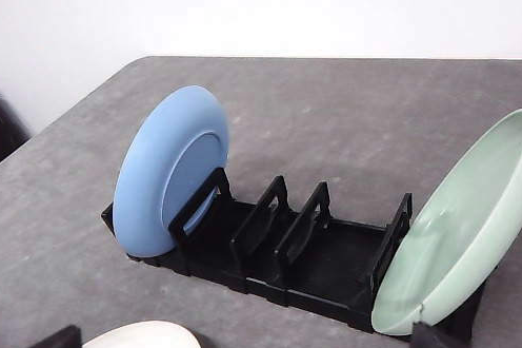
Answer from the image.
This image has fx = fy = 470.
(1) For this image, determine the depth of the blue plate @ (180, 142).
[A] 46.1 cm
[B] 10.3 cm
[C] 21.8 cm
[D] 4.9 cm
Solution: [A] 46.1 cm
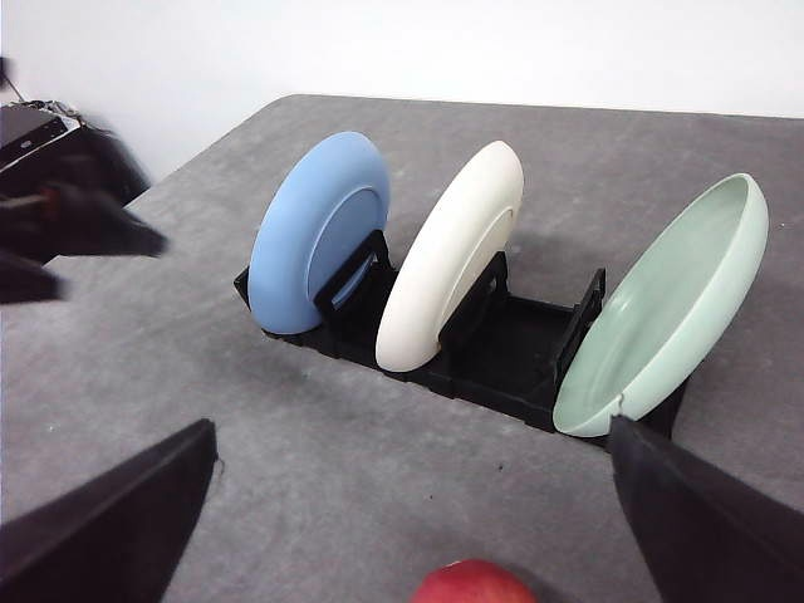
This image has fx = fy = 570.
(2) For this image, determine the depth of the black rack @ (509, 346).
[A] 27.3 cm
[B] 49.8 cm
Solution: [B] 49.8 cm
